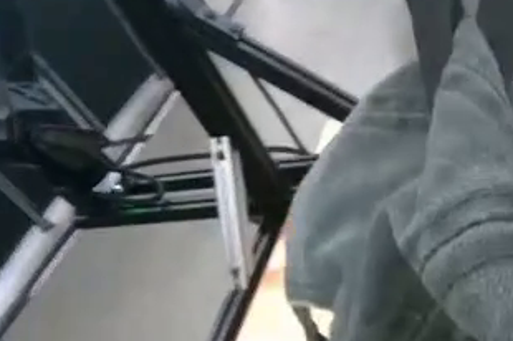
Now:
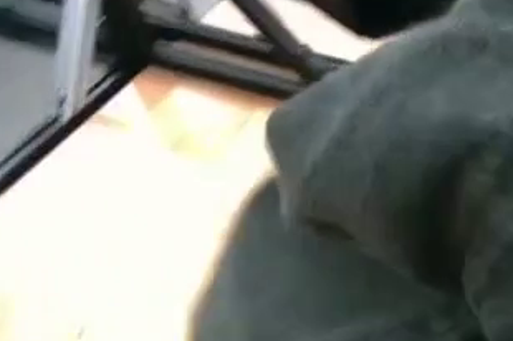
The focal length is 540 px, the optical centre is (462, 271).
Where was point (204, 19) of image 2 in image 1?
[317, 149]
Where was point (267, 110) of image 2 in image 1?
hidden
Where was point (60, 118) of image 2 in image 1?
[240, 288]
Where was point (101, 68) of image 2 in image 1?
[256, 229]
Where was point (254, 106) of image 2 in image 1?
hidden
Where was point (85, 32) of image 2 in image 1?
[238, 203]
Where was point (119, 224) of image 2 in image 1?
out of view
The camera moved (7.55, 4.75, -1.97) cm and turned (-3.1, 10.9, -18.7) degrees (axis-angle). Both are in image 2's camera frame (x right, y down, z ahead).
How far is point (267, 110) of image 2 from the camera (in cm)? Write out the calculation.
In image 1: hidden, so can't triangulate
Depth by eye ~ 57.0 cm
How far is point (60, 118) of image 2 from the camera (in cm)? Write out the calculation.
In image 1: (240, 288)
Lens distortion: too large to triangulate
Depth by eye ~ 52.2 cm
